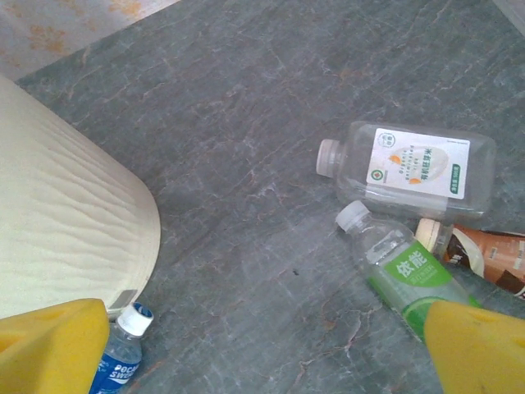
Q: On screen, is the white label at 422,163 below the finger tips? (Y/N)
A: N
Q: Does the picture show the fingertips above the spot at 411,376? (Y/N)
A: Y
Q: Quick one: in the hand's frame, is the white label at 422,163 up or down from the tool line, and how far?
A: 1.4 inches down
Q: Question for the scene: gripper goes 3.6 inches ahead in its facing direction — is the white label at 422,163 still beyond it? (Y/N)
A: Y
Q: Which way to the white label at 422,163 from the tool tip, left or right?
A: Right!
